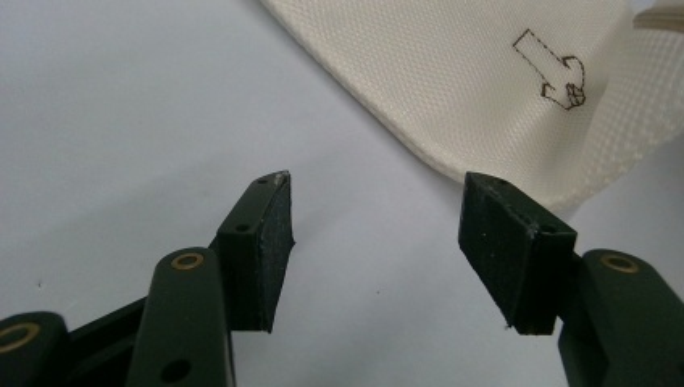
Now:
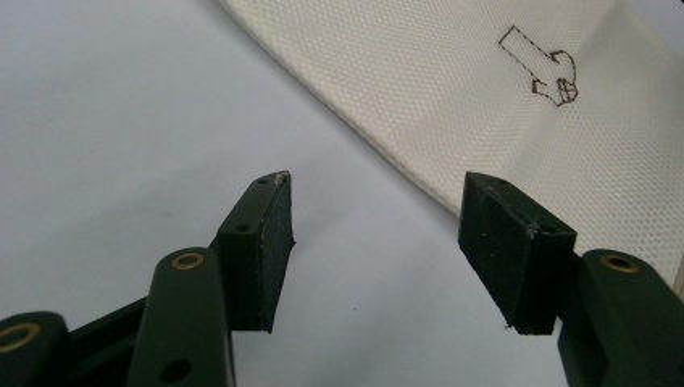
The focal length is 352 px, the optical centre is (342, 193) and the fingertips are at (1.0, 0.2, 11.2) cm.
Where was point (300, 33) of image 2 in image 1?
[326, 22]
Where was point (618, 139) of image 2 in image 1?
[622, 144]
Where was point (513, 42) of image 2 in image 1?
[527, 45]
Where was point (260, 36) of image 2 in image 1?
[288, 22]
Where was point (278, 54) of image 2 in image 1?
[305, 40]
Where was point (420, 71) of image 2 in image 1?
[437, 67]
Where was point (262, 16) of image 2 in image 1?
[291, 4]
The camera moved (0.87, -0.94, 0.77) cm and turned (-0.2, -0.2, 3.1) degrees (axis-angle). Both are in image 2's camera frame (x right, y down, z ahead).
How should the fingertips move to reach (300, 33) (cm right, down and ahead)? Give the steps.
Match in image 1: (326, 22)
Lens distortion: small
Without the rotation = (326, 22) rotated by (0.2, 0.2, -3.1) degrees = (318, 22)
Shift in x = 318 - 300 = 18 px
Pixels from centre = 318 - 342 = -24 px
Depth = (focal length * move right - pixels from centre * move ahead) / shift = (352 * 0.87 - (-24) * 0.77) / 18 = (306.24 - (-18.48)) / 18 = 324.72 / 18 = 18.0 cm
Right of the camera = (x - centre x) * depth / focal length = (300 - 342) * 18.0 / 352 = -2.1 cm
Down from the camera = (y - centre y) * depth / focal length = (33 - 193) * 18.0 / 352 = -8.2 cm
From the fingertips = (right, down, depth) - fingertips = (-2.1, -8.2, 18.0) - (1.0, 0.2, 11.2) = (-3.1, -8.4, 6.8) cm
Is that point where the fingertips would close? no
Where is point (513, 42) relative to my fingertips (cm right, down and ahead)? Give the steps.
Match in image 1: (527, 45)
Lens distortion: small
Without the rotation = (527, 45) rotated by (0.2, 0.2, -3.1) degrees = (521, 33)
Shift in y = 33 - 42 = -9 px, too small to triangulate
Depth ~ 24.4 cm
Right of the camera ~ 12.0 cm
Down from the camera ~ -10.6 cm
From the fingertips = (right, down, depth) - fingertips = (12.0, -10.6, 24.4) - (1.0, 0.2, 11.2) = (11.0, -10.8, 13.2) cm
Is that point where the fingertips would close? no
